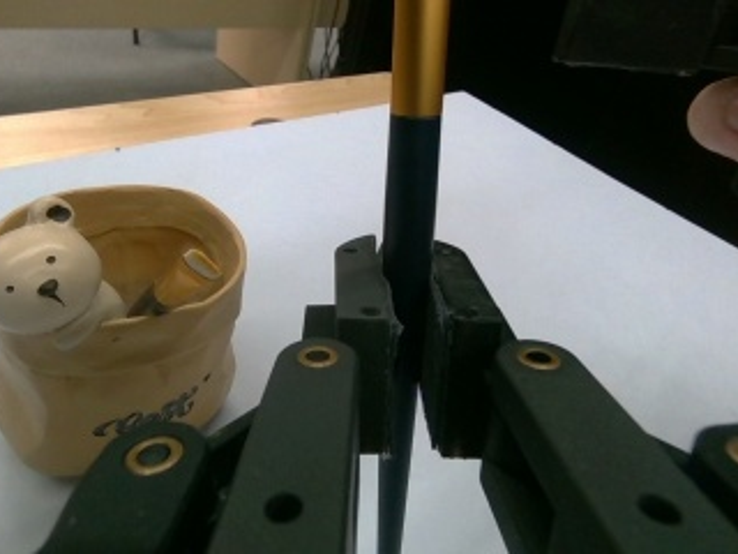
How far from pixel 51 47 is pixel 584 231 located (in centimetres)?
224.3

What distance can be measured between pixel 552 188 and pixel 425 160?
0.39m

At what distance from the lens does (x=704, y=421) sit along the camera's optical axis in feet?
0.92

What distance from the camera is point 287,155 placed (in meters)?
0.38

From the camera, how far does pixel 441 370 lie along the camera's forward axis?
8.2 cm

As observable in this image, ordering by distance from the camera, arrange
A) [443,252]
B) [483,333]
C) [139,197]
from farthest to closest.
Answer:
[139,197]
[443,252]
[483,333]

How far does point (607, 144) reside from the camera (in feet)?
3.54

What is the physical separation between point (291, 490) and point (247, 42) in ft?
7.24

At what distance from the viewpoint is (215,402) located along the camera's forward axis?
0.625ft

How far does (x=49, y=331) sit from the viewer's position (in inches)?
4.70

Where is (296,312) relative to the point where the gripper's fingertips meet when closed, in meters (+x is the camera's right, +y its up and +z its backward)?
(-0.043, -0.017, -0.147)

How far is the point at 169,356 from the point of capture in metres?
0.15

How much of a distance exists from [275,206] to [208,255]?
14.3 cm

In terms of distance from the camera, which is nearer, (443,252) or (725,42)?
(443,252)

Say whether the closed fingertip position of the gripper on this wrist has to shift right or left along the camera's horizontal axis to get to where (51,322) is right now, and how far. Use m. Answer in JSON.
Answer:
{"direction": "left", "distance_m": 0.081}

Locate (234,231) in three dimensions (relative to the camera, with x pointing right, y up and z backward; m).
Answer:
(-0.047, 0.016, -0.173)

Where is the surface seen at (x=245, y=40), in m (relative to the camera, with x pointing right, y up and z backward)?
(-0.497, 0.951, -1.984)

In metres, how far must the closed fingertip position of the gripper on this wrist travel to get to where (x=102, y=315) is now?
0.08

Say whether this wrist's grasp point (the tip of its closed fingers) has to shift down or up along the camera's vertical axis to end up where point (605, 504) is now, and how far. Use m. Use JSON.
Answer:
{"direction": "down", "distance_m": 0.020}

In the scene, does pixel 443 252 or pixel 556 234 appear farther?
pixel 556 234

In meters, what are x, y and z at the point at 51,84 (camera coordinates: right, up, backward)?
(-1.114, 0.677, -1.695)

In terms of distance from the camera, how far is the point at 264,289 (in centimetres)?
26.6

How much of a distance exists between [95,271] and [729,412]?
0.33 metres

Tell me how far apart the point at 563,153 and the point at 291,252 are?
33.4cm

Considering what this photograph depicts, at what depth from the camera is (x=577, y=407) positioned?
2.51 inches

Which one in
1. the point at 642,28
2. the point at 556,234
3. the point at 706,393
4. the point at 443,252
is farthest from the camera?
the point at 556,234

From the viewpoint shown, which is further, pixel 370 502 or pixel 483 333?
pixel 370 502
